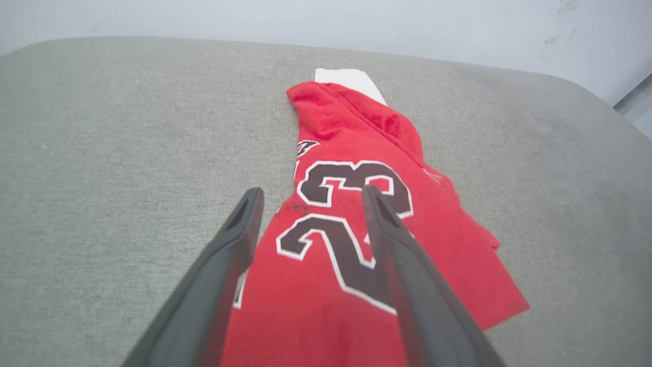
depth of point (143,73) = 30.2 cm
more remote of point (104,270) and point (299,148) = point (299,148)
estimated 3D distance, point (104,270) to point (88,60) = 30.6 cm
point (469,203) → point (400,181) length = 10.7 cm
distance from camera to point (88,60) = 31.4 cm
proximity winner point (469,203) vs point (400,181) = point (400,181)
point (479,245) camera distance = 16.5 cm
d(point (479,245), point (143,73)) = 39.4 cm
